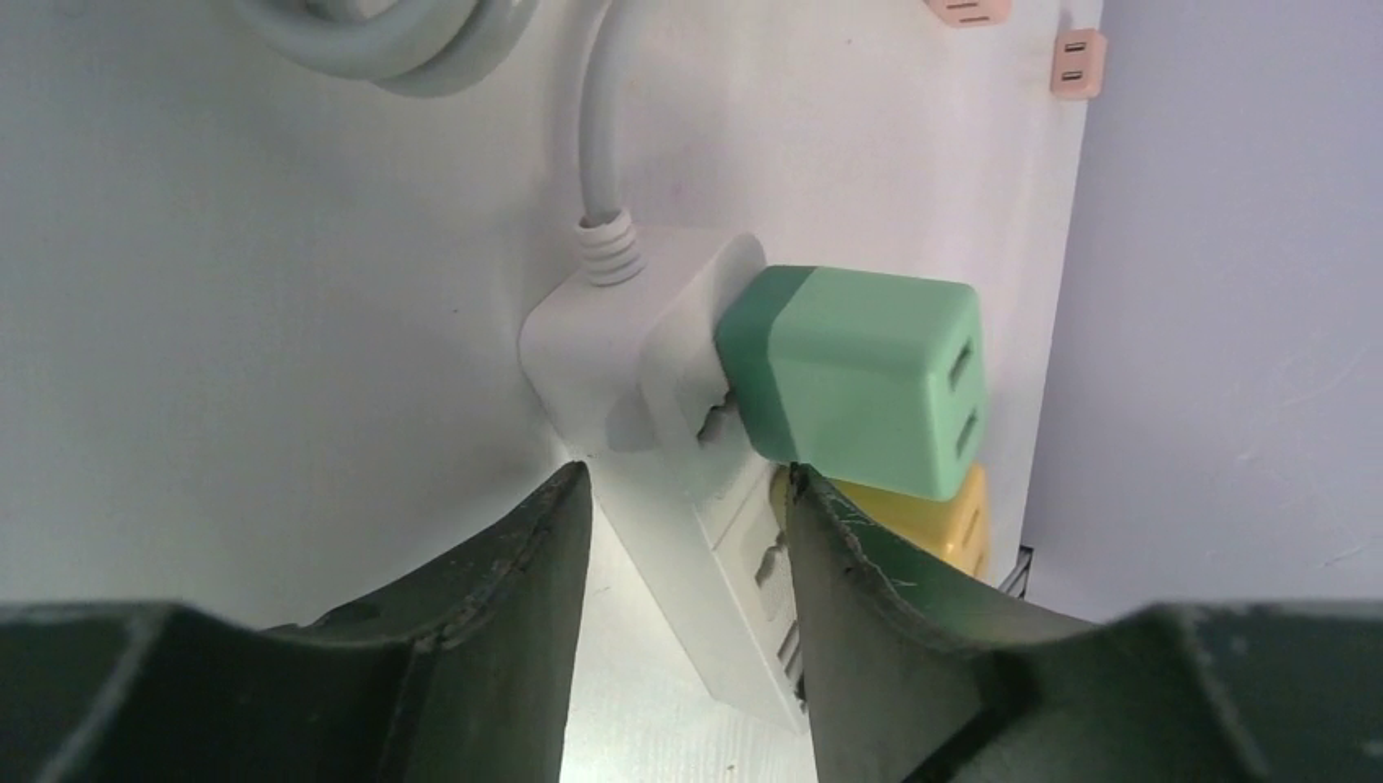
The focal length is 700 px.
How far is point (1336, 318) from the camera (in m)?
0.564
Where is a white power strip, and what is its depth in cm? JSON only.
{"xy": [617, 343], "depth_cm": 12.5}
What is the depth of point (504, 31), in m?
0.090
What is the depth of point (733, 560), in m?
0.159
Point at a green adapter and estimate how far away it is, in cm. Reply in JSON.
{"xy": [847, 346], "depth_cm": 12.0}
